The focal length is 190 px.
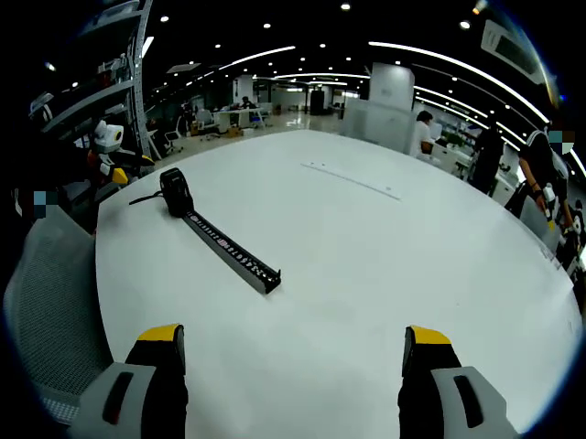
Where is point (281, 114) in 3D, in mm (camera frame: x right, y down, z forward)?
(-385, -3415, 4821)

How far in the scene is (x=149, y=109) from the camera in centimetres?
331.6

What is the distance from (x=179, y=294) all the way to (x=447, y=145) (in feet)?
10.96

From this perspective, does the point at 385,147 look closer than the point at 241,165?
No

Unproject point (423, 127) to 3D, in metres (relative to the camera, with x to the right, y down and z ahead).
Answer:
(1.612, -1.332, 1.772)

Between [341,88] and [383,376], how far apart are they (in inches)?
245.08

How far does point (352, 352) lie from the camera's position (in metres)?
0.16

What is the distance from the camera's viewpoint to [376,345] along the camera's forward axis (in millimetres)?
166

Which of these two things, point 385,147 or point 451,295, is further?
point 385,147

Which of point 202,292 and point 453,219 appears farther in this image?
point 453,219

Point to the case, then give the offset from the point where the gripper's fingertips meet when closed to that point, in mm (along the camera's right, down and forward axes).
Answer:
(175, 193), offset (-224, -136, 178)

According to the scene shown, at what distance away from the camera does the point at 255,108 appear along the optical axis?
377.5cm

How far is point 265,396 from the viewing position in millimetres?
126

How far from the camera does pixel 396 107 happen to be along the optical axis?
0.81 metres

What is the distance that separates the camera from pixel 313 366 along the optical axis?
5.98 inches

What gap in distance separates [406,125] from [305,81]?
5.56m

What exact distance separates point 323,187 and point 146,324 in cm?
41.6

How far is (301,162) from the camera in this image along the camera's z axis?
0.56 m
